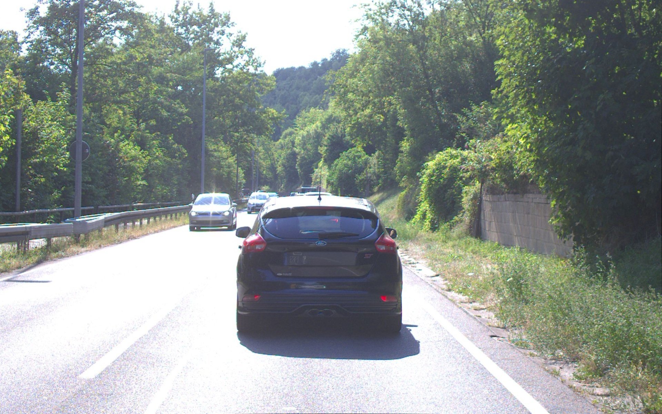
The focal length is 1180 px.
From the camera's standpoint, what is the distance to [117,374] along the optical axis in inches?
384

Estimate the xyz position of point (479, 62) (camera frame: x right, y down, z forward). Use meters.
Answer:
(7.11, -6.57, 55.66)

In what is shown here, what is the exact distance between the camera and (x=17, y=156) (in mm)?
34042

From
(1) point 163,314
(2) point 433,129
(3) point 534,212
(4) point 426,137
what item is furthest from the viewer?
(4) point 426,137

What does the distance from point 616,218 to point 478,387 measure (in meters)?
8.98

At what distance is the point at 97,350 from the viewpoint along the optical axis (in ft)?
36.9

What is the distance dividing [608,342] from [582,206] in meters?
8.74

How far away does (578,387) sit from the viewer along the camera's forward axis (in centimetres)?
932

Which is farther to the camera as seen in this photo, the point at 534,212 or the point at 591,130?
the point at 534,212

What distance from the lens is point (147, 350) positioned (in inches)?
440

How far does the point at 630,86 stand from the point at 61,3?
152ft

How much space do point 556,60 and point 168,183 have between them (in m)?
56.0

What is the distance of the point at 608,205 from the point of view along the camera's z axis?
17.8 metres

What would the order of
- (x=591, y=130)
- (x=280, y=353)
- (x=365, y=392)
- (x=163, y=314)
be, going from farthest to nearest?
(x=591, y=130) > (x=163, y=314) > (x=280, y=353) > (x=365, y=392)

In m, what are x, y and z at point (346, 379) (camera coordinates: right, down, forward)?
(0.14, 1.43, 9.61)

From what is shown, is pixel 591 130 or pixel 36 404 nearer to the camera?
pixel 36 404

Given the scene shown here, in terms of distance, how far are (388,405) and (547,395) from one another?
4.29ft

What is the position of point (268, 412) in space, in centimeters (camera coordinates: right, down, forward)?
(-41, 142, 808)

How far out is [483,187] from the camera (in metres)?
34.1

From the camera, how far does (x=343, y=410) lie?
27.0 feet

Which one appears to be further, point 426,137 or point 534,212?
point 426,137

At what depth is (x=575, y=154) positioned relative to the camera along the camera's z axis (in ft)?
59.2

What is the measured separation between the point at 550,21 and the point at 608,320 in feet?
32.1
